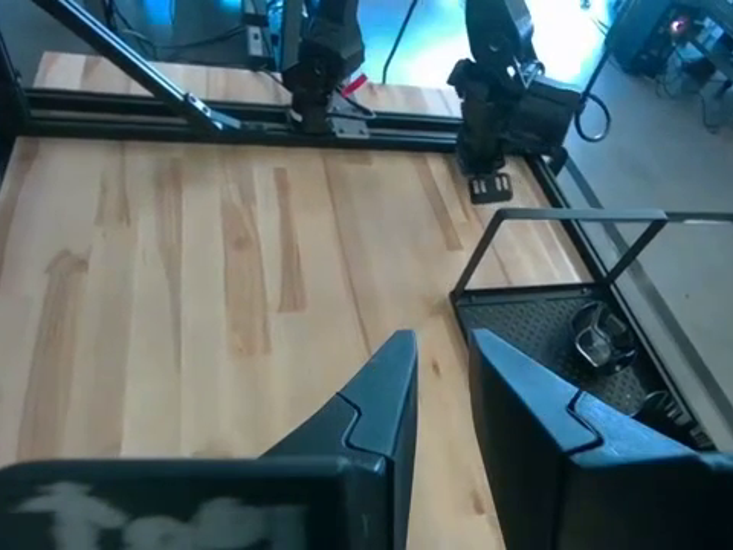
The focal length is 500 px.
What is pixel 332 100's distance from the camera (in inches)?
28.01

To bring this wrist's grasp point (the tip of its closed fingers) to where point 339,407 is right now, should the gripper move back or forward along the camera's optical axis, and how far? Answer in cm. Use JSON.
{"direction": "back", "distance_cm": 3.6}

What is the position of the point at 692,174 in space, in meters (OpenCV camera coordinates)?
(1.784, -0.548, 2.568)

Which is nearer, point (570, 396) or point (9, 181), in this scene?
point (570, 396)

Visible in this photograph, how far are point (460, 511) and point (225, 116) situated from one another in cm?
56.5

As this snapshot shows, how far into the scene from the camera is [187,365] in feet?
1.629

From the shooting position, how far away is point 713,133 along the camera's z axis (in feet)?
9.631

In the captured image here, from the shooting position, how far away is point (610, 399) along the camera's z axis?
556mm

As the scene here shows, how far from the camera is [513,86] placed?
0.536m

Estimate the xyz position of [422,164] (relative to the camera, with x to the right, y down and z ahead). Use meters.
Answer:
(0.087, -0.171, 0.765)

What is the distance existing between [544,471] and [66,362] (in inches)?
20.15

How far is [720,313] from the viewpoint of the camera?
1.931 meters

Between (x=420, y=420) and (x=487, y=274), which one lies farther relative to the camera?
(x=487, y=274)

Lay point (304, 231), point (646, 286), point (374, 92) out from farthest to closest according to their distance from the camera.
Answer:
point (646, 286)
point (374, 92)
point (304, 231)

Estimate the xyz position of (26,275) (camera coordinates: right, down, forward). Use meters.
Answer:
(-0.339, 0.001, 0.525)

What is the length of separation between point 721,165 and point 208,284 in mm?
3159

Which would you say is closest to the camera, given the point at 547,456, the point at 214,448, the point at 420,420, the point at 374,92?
the point at 547,456

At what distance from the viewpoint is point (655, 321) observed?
1.824 m

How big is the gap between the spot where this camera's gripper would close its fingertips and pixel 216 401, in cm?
41.7

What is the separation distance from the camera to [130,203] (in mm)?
608

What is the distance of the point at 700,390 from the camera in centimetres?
166.3

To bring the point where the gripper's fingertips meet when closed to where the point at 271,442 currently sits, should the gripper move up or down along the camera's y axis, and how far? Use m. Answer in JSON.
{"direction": "down", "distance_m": 0.135}

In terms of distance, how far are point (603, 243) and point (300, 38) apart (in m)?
0.508

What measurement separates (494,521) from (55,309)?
46.7 cm

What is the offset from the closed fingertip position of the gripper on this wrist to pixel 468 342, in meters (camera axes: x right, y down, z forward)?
(0.099, 0.061, 0.465)

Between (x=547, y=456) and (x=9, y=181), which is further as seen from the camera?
(x=9, y=181)

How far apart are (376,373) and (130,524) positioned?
0.050 m
